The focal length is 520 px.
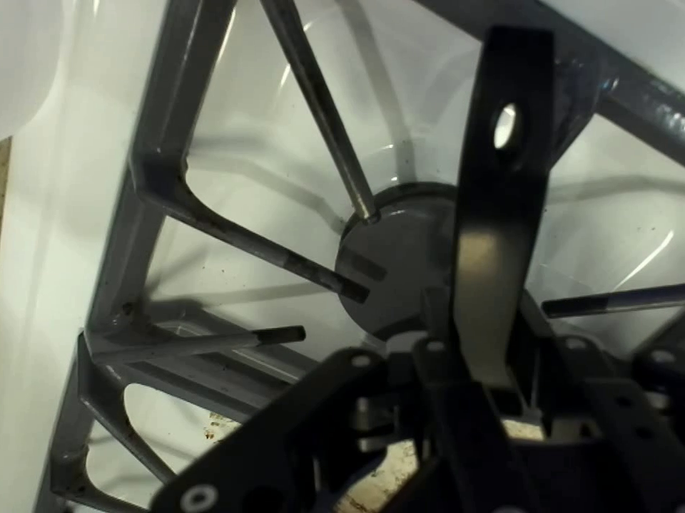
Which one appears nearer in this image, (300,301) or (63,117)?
(63,117)

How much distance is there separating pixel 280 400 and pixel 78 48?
15.9cm

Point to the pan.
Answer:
(379, 477)

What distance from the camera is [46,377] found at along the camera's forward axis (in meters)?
0.304

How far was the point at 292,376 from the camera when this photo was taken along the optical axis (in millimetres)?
299

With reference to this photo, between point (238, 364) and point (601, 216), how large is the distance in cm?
19.8

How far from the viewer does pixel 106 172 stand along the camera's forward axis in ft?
0.737

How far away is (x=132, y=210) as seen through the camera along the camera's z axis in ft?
0.750

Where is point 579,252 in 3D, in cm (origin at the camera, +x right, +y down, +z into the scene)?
(11.2, -0.2, 23.9)

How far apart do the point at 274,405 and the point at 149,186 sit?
0.407 feet

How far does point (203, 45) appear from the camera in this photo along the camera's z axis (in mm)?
188

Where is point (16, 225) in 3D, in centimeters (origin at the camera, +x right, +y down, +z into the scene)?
(-14.4, -1.4, 24.5)

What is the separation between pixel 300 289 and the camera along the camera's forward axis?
0.282m

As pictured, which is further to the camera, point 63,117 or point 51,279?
point 51,279

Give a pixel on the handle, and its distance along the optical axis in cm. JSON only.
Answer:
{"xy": [504, 192], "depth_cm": 12.0}

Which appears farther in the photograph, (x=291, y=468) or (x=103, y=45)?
(x=103, y=45)

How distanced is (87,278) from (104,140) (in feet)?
0.250

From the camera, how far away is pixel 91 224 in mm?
241

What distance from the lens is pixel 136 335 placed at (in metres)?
0.261
